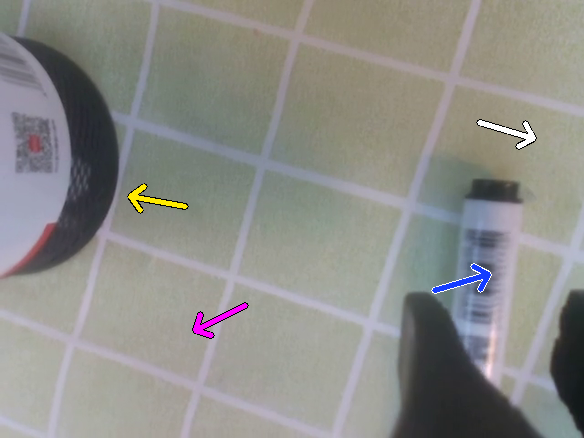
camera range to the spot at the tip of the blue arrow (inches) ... 6.6
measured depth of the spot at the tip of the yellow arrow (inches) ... 7.7
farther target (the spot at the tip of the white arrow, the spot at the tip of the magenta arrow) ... spot at the tip of the magenta arrow
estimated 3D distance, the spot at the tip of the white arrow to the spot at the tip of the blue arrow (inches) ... 1.7
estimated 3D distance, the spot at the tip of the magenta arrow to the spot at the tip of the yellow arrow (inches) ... 2.1
